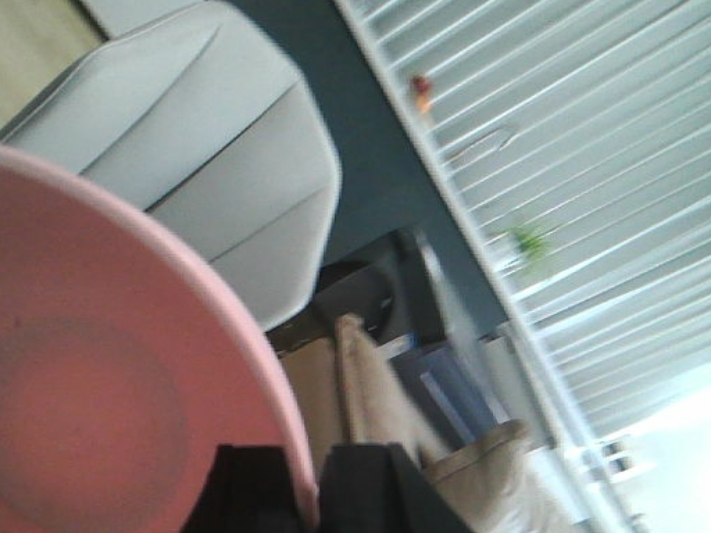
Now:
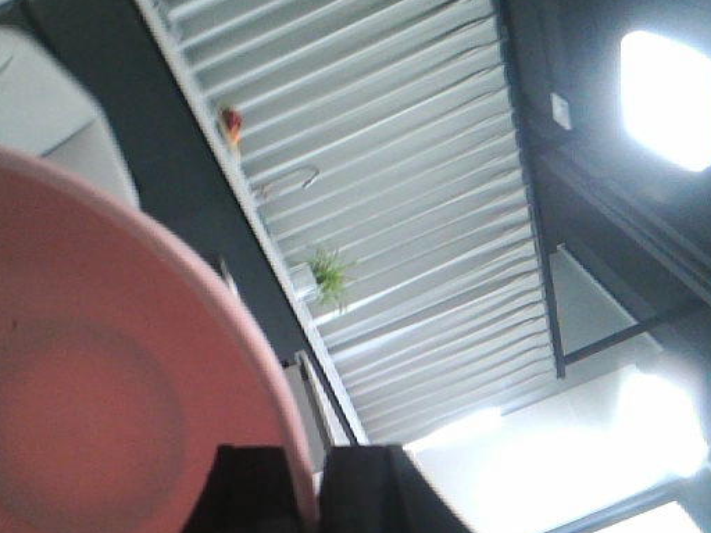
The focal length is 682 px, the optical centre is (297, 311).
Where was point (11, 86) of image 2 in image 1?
[221, 55]
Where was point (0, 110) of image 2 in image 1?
[212, 80]
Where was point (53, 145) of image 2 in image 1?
[260, 110]
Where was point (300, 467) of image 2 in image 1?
on the gripper
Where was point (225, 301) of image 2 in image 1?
moved
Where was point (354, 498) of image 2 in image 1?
on the gripper
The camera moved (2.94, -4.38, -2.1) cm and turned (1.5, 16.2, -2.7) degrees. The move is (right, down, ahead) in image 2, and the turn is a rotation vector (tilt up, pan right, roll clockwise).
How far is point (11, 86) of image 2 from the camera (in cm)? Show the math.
In image 1: (221, 55)
Lens distortion: small
Corrected for the turn = (221, 55) rotated by (-1.5, -16.2, 2.7) degrees = (29, 49)
Parallax in y = 49 - 86 = -37 px
Pixels from centre = 49 - 311 = -262 px
Depth = (focal length · move down - pixels from centre · move ahead) / parallax = (682 · (-4.38) - (-262) · (-2.1)) / (-37) = (-2987.16 - 550.2) / (-37) = -3537.36 / (-37) = 95.6 cm
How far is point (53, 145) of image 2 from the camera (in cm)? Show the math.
In image 1: (260, 110)
Lens distortion: small
Corrected for the turn = (260, 110) rotated by (-1.5, -16.2, 2.7) degrees = (69, 112)
Parallax in y = 112 - 145 = -33 px
Pixels from centre = 112 - 311 = -199 px
Depth = (focal length · move down - pixels from centre · move ahead) / parallax = (682 · (-4.38) - (-199) · (-2.1)) / (-33) = (-2987.16 - 417.9) / (-33) = -3405.06 / (-33) = 103.2 cm
